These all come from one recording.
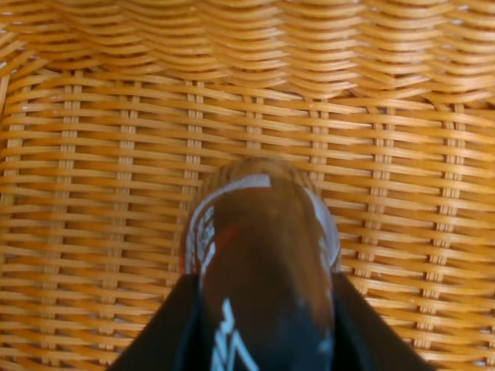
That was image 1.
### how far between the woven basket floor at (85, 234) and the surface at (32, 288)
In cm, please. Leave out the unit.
2.7

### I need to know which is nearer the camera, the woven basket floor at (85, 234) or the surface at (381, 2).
surface at (381, 2)

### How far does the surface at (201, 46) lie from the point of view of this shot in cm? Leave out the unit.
16.6

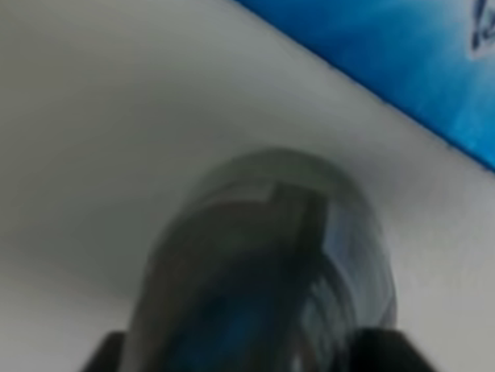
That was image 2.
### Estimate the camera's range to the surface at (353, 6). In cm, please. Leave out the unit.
11.9

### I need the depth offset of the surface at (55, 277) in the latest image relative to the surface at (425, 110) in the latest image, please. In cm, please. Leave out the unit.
6.1

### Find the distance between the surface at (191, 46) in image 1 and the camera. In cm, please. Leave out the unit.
16.7

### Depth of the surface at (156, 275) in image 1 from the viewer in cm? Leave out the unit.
18.6

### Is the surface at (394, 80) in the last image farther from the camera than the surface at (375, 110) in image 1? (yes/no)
No.

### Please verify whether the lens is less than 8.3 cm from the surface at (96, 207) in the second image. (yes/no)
No.

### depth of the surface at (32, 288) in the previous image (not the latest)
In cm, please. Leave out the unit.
19.2

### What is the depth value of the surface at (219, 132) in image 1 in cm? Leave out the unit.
18.4

